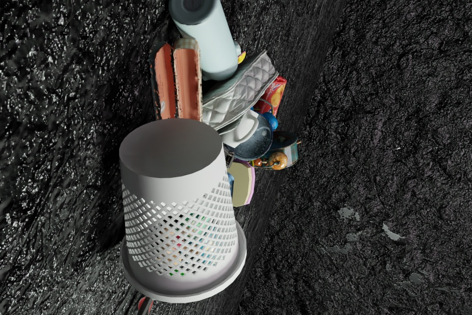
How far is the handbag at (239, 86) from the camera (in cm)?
80.7
